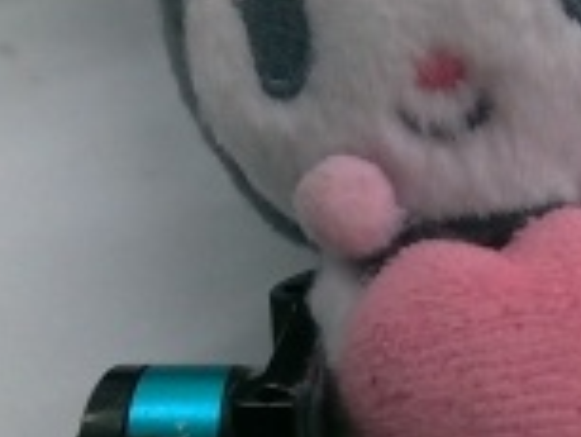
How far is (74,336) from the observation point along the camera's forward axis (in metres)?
0.141

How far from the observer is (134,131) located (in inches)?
5.91

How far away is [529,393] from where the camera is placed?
0.222 ft

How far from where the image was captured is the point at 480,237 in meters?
0.081

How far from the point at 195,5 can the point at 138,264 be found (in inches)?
2.58

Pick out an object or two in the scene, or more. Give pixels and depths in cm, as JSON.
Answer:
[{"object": "plush toy", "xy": [484, 218], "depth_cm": 8.0}]

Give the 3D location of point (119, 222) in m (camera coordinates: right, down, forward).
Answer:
(-0.028, 0.001, 0.145)

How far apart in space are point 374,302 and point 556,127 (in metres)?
0.024

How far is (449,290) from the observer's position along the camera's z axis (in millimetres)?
72

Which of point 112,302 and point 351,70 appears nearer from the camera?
point 351,70

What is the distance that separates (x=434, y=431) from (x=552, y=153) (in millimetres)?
29

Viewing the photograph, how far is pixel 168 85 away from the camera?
15.1cm

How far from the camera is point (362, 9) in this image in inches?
3.02

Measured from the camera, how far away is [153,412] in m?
0.085

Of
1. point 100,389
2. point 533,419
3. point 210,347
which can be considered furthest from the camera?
point 210,347

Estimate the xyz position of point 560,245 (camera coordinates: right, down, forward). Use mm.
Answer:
(25, 2, 73)
